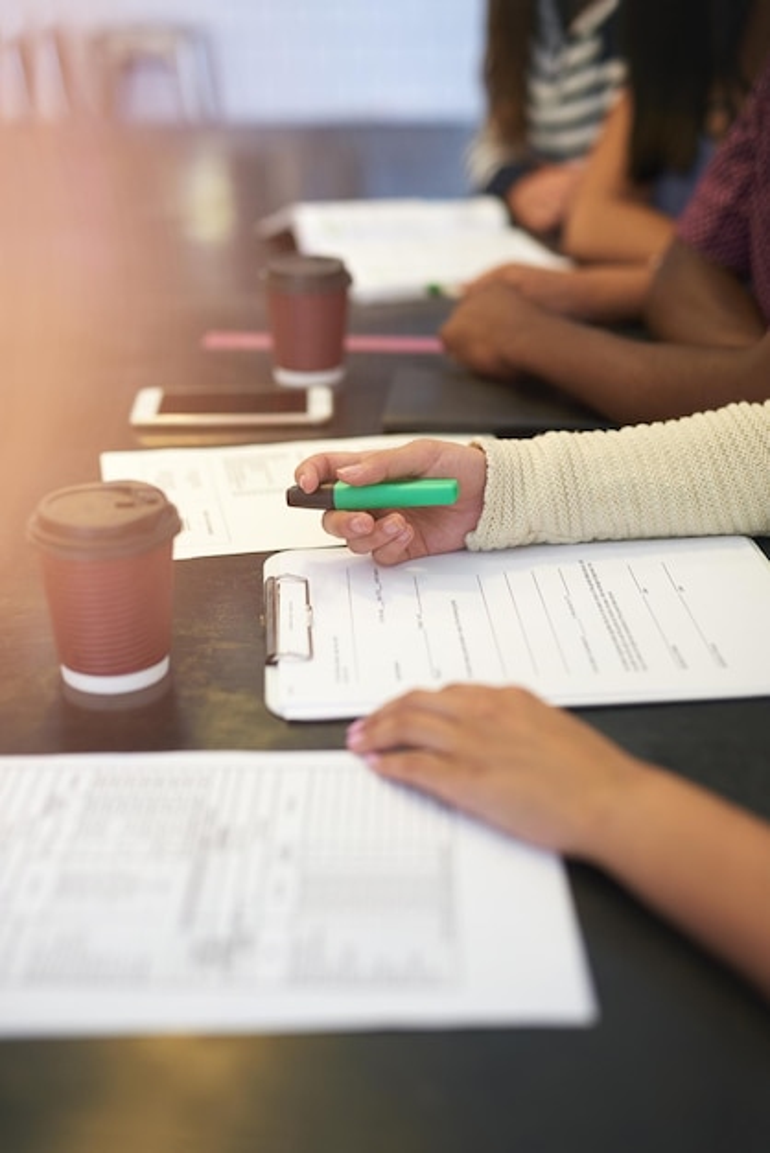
Query: What is the length of the white smartphone @ x=231, y=407 at its widest or tallest, whichever is longer?
Result: 154 mm
Query: how long the disposable coffee cup @ x=109, y=582 in real life
Result: 118 mm
Query: Which one is deeper in the image, the brown coffee cup lid @ x=104, y=520 or the notebook @ x=478, y=404?
Result: the notebook
Query: How long would the brown coffee cup lid @ x=104, y=520 be if I held it up to a ruler?
Result: 81 mm
